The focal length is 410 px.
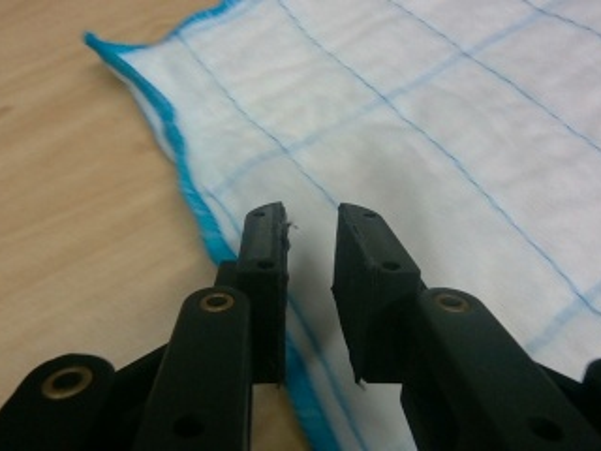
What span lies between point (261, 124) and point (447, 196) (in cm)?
7.3

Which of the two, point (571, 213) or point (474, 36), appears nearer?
point (571, 213)

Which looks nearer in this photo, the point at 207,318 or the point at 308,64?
the point at 207,318

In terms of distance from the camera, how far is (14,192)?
5.61 inches

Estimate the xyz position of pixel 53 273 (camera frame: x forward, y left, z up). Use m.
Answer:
(0.128, 0.081, -0.016)

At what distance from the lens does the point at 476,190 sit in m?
0.143

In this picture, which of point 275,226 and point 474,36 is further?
point 474,36

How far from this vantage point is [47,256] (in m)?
0.131

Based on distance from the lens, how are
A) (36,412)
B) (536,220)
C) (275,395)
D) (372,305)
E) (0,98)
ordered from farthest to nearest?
(0,98) → (536,220) → (275,395) → (372,305) → (36,412)

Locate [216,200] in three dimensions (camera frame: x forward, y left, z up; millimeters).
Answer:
(142, 30, 9)

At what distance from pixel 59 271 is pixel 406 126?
0.437 ft

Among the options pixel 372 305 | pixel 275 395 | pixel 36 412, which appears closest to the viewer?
pixel 36 412

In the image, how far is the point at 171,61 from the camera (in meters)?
0.176

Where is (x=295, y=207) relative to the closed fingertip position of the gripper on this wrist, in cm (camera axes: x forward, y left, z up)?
(2.6, 0.3, 1.4)

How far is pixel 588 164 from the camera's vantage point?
0.149 metres

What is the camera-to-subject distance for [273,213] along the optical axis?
100 millimetres

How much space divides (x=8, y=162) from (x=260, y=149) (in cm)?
9.8

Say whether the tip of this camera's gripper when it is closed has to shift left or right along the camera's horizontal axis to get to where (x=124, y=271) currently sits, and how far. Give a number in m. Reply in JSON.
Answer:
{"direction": "left", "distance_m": 0.059}

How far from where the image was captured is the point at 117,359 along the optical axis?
4.53 inches

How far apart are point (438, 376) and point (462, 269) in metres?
0.074

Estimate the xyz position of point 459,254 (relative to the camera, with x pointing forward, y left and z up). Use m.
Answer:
(0.132, -0.050, -0.009)

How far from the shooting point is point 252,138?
15.5cm

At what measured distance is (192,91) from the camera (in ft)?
0.547

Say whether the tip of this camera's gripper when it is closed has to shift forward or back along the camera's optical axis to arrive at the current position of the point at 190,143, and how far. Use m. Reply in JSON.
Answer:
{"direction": "forward", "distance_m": 0.040}

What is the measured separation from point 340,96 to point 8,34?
0.164 metres

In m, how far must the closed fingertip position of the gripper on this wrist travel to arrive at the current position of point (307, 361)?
0.030
